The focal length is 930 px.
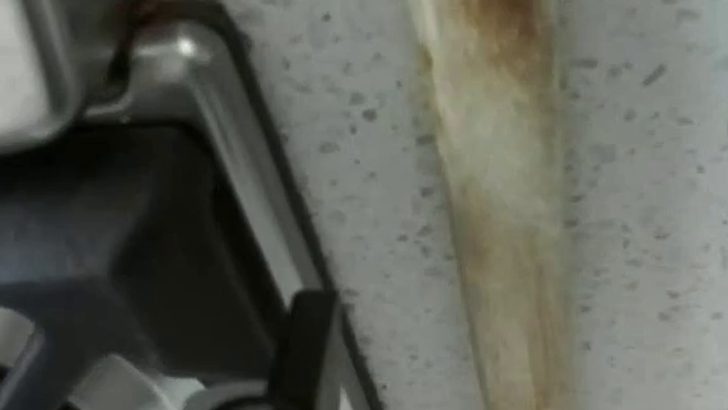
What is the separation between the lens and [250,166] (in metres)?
0.176

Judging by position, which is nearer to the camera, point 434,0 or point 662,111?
point 434,0

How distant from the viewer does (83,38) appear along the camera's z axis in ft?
0.488

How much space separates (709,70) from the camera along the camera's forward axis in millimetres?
164

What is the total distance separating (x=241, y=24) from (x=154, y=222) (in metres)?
0.038

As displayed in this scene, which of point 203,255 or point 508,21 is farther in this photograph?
point 203,255

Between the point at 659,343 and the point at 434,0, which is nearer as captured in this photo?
the point at 434,0

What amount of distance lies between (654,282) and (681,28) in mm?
64

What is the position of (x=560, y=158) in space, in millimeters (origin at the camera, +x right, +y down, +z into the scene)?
(37, -9, 174)

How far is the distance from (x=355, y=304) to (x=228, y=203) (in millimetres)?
51

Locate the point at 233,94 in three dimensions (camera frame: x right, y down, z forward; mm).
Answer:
(-23, -20, 168)

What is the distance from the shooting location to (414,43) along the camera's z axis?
0.543 feet

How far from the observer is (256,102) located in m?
0.174

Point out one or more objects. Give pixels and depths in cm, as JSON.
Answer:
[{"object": "wooden spatula", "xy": [497, 140], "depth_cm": 16.5}]

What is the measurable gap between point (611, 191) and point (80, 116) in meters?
0.101

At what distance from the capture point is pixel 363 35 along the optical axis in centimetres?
16.5

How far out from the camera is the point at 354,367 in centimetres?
23.0

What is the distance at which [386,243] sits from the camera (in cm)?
20.0
